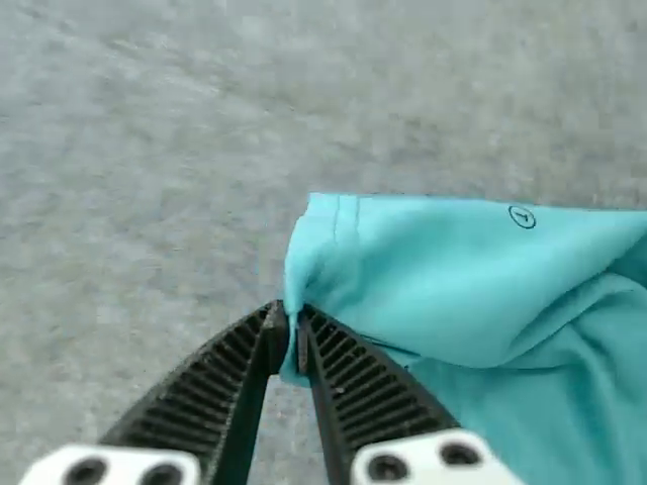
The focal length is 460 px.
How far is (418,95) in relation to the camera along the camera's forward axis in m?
0.200

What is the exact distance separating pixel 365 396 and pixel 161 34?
187mm

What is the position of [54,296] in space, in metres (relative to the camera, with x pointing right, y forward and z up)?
(-0.113, 0.202, -0.025)

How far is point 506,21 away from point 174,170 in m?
0.159

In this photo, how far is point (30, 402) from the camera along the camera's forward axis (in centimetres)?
19.9

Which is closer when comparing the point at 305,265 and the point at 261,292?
the point at 305,265

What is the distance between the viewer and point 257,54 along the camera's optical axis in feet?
0.673

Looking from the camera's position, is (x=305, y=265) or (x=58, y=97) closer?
(x=305, y=265)

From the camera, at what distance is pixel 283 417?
19.2cm

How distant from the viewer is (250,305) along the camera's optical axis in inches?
7.75

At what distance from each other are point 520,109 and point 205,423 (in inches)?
7.06

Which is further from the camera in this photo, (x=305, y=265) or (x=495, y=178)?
(x=495, y=178)

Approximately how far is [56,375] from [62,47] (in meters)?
0.147

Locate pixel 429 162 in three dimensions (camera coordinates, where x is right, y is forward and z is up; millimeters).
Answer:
(50, 197, 33)

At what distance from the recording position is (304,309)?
0.128 meters

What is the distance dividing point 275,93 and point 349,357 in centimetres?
13.7

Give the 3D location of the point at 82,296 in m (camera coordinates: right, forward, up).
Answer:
(-0.100, 0.201, -0.025)

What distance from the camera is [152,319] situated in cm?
19.9

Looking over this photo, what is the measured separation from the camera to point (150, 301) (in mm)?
199

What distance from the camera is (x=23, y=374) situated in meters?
0.200

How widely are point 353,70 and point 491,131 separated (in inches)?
2.57
